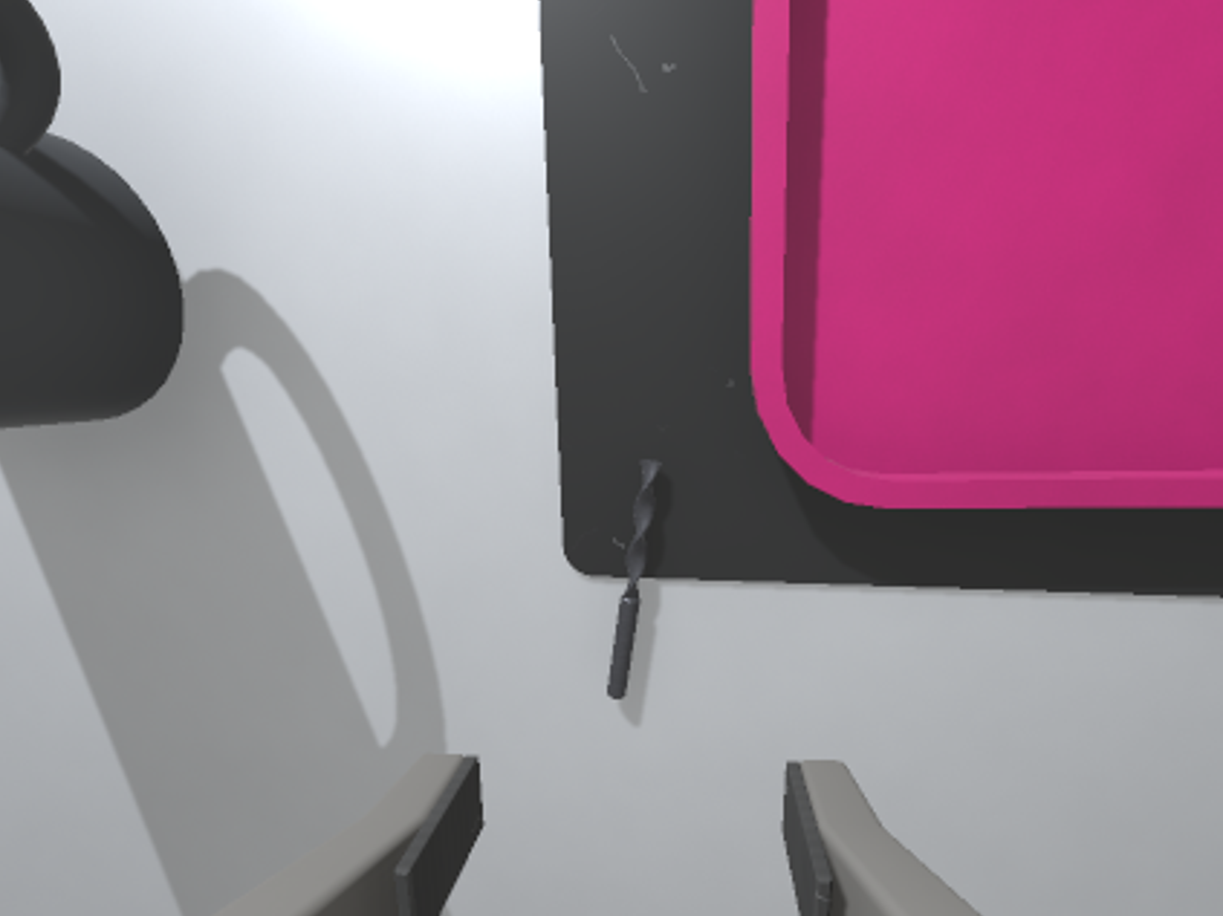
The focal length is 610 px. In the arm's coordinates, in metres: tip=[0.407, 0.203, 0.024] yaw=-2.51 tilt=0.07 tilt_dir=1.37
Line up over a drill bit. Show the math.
Drill bit: pixel (631, 590)
Spot straight below the gripper: (668, 625)
Offset right in the image ≈ -0.011 m
Offset up in the image ≈ 0.013 m
Image right, in the arm's axes = (cos(yaw), sin(yaw)) = (cos(-2.51), sin(-2.51)) = (-0.807, -0.590)
Image up, in the arm's axes = (-sin(yaw), cos(yaw)) = (0.590, -0.807)
Move = offset right × image right + offset up × image up = -0.011 × (-0.807, -0.590) + 0.013 × (0.590, -0.807) = (0.017, -0.004) m
Goal = tip + move = (0.407, 0.203) + (0.017, -0.004) = (0.424, 0.199) m
Length of the move = √(0.017² + (-0.004)²) = 0.017 m
Lined up to begin with (within 0.02 m)? 0.017 < 0.02, so yes
